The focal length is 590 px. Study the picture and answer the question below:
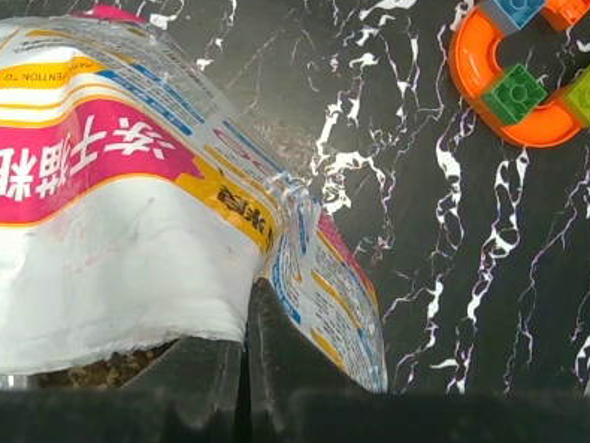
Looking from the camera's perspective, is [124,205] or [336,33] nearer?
[124,205]

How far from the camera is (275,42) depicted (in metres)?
0.436

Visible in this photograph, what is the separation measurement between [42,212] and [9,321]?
3.1cm

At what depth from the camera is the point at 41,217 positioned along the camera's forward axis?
15.6cm

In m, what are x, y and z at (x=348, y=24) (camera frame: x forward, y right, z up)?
(0.446, 0.040, 0.150)

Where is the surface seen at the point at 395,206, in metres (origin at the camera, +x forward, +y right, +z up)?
(0.461, 0.077, 0.012)

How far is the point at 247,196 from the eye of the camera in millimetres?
161

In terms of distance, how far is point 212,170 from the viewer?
0.523 feet

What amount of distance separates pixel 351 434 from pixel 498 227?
1.557 ft

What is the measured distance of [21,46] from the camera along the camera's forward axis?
0.623 ft

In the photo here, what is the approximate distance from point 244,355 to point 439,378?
1.354 ft

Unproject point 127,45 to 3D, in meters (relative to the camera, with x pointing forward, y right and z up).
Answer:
(0.206, -0.060, 0.063)

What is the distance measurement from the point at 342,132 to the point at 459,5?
0.450 ft

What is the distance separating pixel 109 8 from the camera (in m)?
0.409

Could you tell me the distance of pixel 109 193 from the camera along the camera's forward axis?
0.142 m

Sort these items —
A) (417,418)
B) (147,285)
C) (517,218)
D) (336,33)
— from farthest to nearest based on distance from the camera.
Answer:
(517,218), (336,33), (147,285), (417,418)

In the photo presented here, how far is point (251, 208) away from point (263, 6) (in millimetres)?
316

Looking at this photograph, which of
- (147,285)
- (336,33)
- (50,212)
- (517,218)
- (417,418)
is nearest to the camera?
(417,418)

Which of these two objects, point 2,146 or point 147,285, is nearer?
point 147,285

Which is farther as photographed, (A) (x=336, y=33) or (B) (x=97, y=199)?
(A) (x=336, y=33)

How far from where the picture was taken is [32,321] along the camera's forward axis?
143 millimetres

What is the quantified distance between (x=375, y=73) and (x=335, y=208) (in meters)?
0.107

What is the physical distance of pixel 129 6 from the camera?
0.413 meters
